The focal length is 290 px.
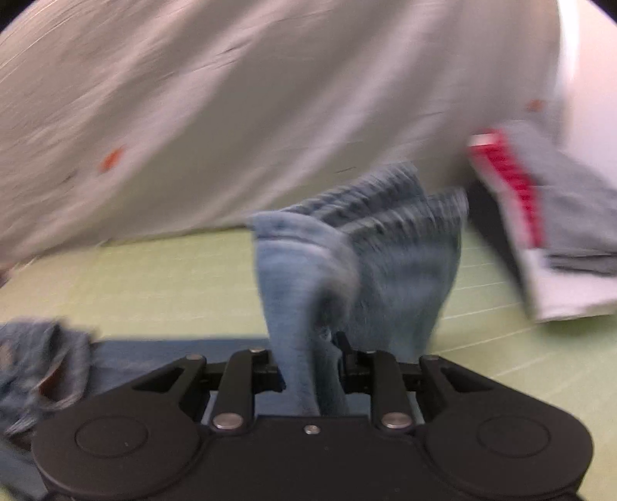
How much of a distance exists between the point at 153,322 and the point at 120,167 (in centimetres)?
27.1

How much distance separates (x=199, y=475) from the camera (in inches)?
1.44

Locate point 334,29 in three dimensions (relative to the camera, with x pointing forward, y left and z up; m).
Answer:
(0.294, -0.027, 0.335)

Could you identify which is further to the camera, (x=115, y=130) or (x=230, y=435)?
(x=115, y=130)

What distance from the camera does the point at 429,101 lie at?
0.345 m

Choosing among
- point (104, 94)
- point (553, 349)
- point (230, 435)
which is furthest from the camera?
point (104, 94)

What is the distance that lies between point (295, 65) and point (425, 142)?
22.4 centimetres

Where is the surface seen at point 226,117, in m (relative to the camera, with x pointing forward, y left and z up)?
(0.361, 0.129, 0.224)

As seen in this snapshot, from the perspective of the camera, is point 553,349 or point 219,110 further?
point 219,110

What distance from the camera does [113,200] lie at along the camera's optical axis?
38.6cm

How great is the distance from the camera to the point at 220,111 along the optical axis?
354 mm

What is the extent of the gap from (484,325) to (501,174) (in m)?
0.193

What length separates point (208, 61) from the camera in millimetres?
309

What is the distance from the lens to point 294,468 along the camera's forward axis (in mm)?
41

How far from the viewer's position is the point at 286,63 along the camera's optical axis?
323 millimetres

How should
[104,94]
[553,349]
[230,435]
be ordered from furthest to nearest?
[104,94] > [553,349] > [230,435]

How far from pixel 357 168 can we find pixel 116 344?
400 mm

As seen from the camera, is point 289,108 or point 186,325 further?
point 289,108

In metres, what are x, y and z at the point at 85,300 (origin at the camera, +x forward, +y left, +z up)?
(0.338, 0.360, -0.047)

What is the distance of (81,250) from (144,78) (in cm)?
34.6

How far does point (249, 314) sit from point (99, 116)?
0.404m

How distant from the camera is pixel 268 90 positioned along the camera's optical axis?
34.5 centimetres

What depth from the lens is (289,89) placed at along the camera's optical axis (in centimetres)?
34.9
